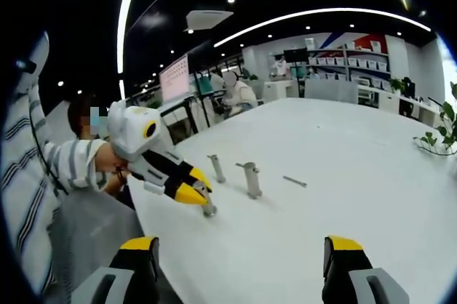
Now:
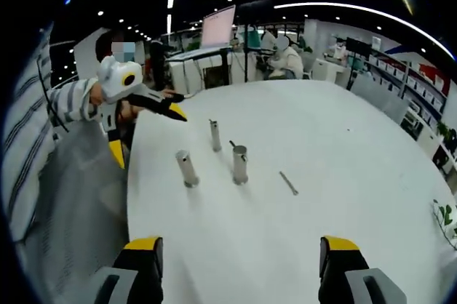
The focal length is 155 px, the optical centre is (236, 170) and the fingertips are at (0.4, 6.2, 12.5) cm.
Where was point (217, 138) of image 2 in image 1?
[219, 171]
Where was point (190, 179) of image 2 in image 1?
[208, 209]
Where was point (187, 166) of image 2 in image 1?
[206, 196]
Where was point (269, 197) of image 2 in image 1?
[286, 197]
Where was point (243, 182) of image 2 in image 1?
[258, 195]
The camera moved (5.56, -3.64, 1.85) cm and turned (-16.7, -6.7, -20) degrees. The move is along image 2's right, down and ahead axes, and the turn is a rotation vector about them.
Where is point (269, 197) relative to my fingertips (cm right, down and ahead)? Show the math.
Same point in image 1: (286, 197)
Lens distortion: small
Corrected for the turn = (286, 197) rotated by (16.7, 6.7, 20) degrees = (300, 172)
Parallax in x = 300 - 269 = 31 px
Pixels from centre = 300 - 236 = 64 px
Depth = (focal length * move right - pixels from centre * move ahead) / parallax = (155 * 5.56 - 64 * 1.85) / 31 = (861.8 - 118.4) / 31 = 743.4 / 31 = 24.0 cm
Right of the camera ~ 5.3 cm
Down from the camera ~ 4.3 cm
From the fingertips = (right, down, depth) - fingertips = (5.3, 4.3, 24.0) - (0.4, 6.2, 12.5) = (4.9, -1.9, 11.5) cm
Would closing now pinch that exact spot? no
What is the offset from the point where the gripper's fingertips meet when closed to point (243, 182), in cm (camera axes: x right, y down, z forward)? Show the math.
Same point in image 1: (258, 195)
Lens distortion: small
Corrected for the turn = (258, 195) rotated by (16.7, 6.7, 20) degrees = (274, 160)
Parallax in x = 274 - 243 = 31 px
Pixels from centre = 274 - 236 = 38 px
Depth = (focal length * move right - pixels from centre * move ahead) / parallax = (155 * 5.56 - 38 * 1.85) / 31 = (861.8 - 70.3) / 31 = 791.5 / 31 = 25.5 cm
Right of the camera = (x - centre x) * depth / focal length = (243 - 236) * 25.5 / 155 = 1.2 cm
Down from the camera = (y - centre y) * depth / focal length = (182 - 170) * 25.5 / 155 = 2.0 cm
From the fingertips = (right, down, depth) - fingertips = (1.2, 2.0, 25.5) - (0.4, 6.2, 12.5) = (0.8, -4.2, 13.0) cm
Would closing now pinch that exact spot? no
